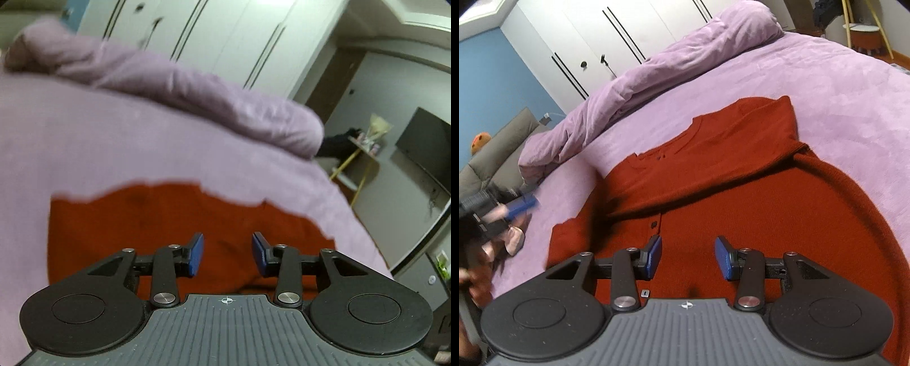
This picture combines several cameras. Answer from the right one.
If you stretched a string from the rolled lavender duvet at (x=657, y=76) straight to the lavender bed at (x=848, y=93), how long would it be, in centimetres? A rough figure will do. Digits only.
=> 69
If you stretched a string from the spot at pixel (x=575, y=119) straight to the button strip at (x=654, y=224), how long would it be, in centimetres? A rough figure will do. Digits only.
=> 93
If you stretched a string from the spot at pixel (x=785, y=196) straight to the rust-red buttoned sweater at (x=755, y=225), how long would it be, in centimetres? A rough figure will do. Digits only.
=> 4
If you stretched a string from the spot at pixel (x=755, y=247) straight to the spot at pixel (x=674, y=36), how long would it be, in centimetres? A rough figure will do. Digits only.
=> 215
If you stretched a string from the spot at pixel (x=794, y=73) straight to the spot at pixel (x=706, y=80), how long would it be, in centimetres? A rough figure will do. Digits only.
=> 33
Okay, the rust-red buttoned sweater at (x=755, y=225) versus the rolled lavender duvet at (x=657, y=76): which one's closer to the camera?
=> rust-red buttoned sweater
